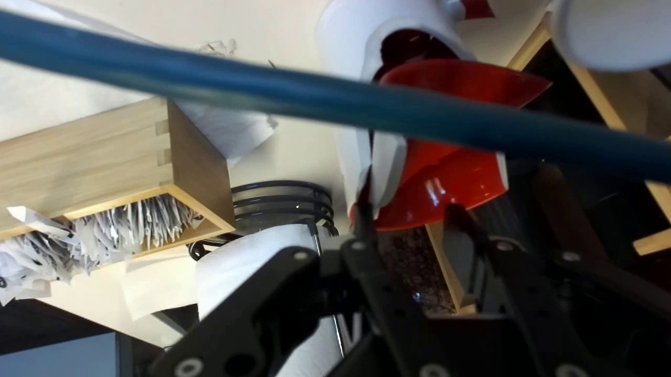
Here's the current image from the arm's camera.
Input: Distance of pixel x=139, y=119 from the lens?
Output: 8.8 inches
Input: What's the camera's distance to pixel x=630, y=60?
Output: 4.1 inches
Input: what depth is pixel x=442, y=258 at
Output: 16.8 inches
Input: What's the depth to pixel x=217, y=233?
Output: 11.2 inches
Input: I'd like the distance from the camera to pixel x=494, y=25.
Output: 9.8 inches
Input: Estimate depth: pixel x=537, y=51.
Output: 10.4 inches
